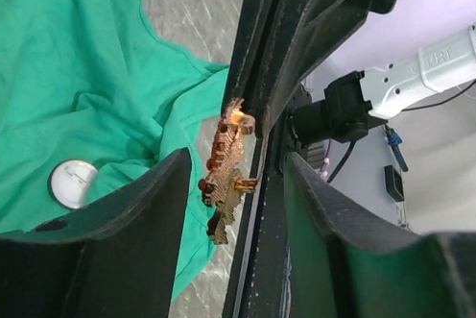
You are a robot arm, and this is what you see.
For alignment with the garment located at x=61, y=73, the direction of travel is left.
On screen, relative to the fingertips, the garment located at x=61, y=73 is higher.
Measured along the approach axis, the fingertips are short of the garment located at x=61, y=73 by 14.9cm.
